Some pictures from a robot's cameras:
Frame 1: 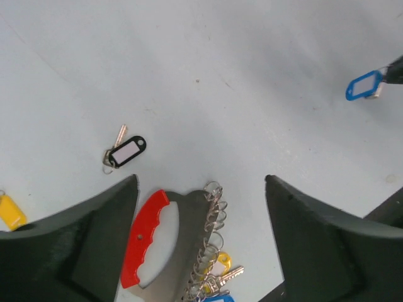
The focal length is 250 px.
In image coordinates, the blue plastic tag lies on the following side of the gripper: right.
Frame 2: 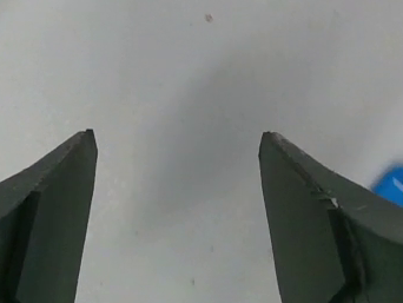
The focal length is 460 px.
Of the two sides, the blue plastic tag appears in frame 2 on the right.
